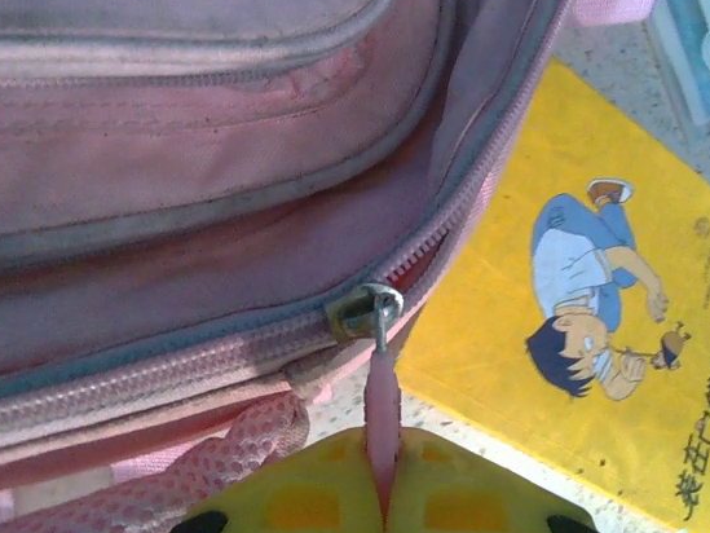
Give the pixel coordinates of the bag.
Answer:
[339,211]

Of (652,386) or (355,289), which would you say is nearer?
(355,289)

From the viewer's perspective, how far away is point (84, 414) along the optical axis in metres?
0.096

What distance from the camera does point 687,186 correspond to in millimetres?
216

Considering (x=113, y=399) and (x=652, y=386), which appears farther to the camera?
(x=652, y=386)

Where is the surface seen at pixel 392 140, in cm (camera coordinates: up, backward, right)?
(4.2, -16.9, 1.3)

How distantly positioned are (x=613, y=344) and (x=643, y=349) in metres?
0.016

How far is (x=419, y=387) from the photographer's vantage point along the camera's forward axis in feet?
0.589

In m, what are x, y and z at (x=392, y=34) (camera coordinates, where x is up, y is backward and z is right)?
(0.077, -0.168, 0.013)

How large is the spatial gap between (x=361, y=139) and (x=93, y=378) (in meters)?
0.108

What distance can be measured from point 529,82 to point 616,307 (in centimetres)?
12.6

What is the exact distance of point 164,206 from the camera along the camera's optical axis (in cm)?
15.1

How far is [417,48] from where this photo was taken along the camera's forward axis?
0.172m

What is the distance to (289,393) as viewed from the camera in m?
0.123

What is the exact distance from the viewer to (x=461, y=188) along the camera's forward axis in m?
0.108

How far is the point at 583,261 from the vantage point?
0.201 meters

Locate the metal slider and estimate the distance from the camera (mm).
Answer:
[366,312], 101 mm

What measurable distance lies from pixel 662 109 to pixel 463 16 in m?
0.133
